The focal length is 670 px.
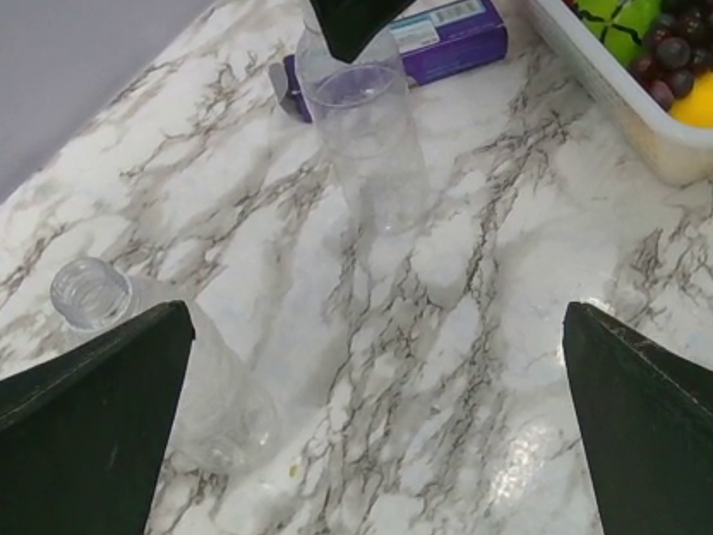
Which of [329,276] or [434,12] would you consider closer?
[329,276]

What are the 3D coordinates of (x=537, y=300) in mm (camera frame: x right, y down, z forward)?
(126, 23, 461)

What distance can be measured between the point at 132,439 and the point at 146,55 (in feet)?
2.029

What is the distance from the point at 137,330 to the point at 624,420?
3.49 inches

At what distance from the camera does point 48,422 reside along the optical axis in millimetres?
97

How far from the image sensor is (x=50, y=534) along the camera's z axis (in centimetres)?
9.8

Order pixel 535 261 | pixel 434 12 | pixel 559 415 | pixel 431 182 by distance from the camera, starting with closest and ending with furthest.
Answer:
pixel 559 415 → pixel 535 261 → pixel 431 182 → pixel 434 12

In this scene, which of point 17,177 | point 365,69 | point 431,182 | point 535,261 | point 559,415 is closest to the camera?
point 365,69

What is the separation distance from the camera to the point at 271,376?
0.475 m

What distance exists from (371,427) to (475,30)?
33.6 cm

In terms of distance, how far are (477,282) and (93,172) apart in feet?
1.177

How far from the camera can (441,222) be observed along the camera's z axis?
1.672 feet

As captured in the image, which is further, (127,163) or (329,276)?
(127,163)

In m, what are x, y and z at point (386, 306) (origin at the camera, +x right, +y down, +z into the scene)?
(0.022, 0.027, 0.484)

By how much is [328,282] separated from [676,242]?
253mm

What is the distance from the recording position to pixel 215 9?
0.695 metres

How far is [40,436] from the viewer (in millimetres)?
95

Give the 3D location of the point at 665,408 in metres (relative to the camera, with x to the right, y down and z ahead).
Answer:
(0.043, 0.020, 0.091)

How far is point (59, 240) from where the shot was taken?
22.67 inches

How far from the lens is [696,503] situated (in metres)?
0.082

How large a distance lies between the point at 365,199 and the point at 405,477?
194mm

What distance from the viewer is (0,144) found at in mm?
594

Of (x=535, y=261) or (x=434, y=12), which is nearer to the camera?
(x=535, y=261)
